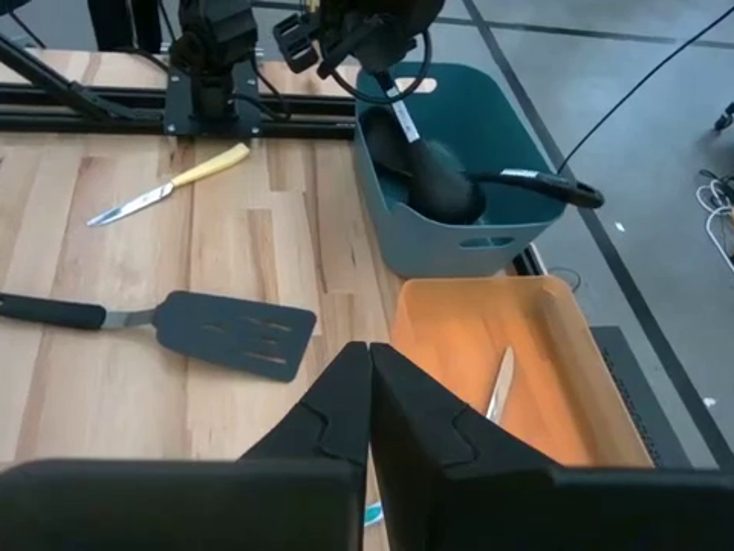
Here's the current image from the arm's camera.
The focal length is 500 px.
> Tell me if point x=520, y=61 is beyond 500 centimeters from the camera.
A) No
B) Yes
A
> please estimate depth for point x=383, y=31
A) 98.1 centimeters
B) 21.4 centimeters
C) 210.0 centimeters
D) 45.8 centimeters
D
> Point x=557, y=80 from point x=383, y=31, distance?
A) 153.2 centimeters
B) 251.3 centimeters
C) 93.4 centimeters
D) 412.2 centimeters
B
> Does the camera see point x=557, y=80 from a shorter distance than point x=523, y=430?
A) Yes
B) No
B
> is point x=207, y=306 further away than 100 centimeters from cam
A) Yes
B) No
B
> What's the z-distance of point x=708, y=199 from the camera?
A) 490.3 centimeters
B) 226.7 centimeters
B
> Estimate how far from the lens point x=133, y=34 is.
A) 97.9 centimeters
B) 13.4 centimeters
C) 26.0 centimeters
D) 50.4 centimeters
A
